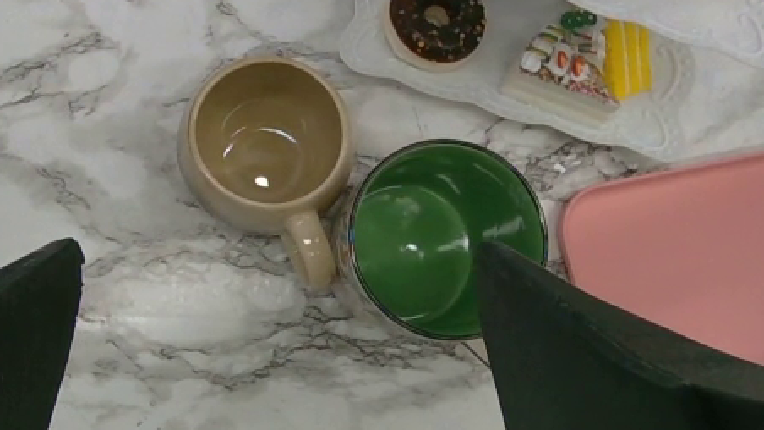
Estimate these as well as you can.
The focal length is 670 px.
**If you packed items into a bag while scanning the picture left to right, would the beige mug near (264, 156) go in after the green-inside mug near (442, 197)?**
no

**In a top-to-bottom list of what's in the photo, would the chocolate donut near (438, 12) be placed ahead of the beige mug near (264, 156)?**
yes

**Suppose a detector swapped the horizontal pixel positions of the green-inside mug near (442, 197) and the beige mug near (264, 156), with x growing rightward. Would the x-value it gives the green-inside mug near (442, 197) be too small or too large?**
too small

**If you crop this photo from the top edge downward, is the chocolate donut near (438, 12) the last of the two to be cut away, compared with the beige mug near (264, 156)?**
no

